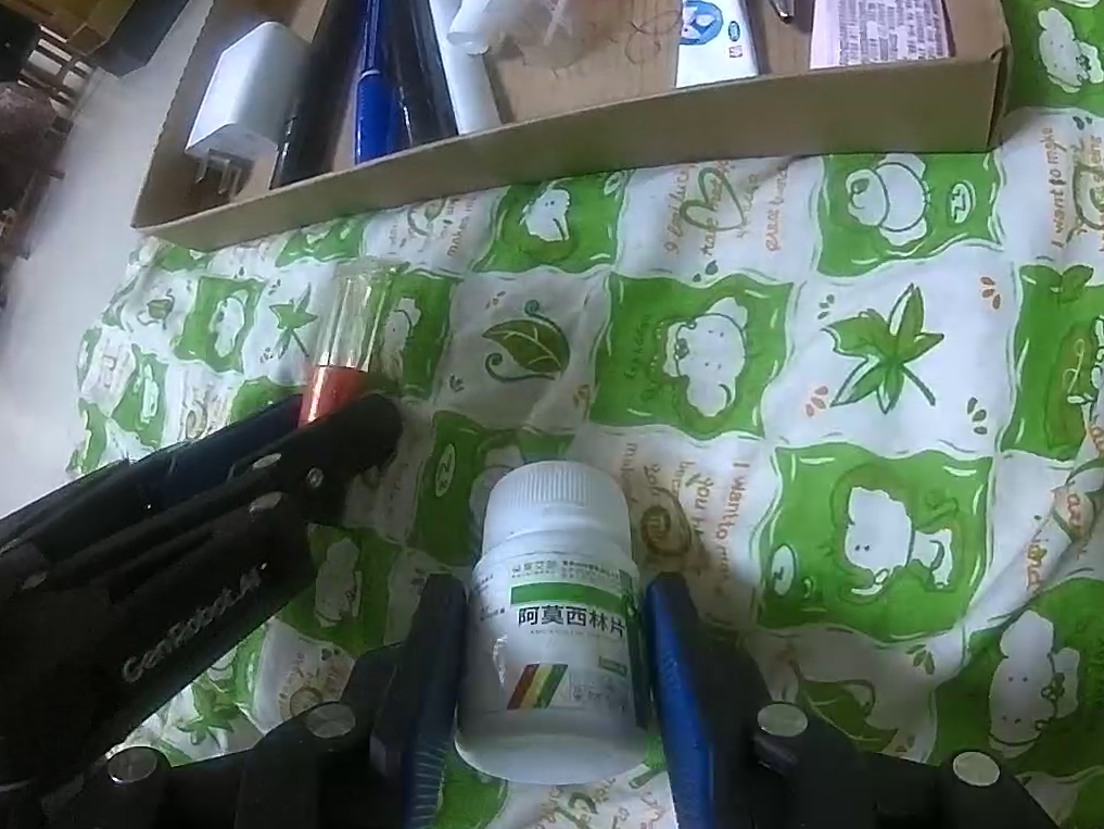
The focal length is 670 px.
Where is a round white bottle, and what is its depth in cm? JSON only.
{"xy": [544, 708], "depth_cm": 9.3}
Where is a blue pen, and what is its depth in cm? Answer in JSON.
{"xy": [376, 100], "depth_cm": 20.3}
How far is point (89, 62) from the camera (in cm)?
196.8
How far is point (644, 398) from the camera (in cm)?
15.1
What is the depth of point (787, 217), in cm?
14.1
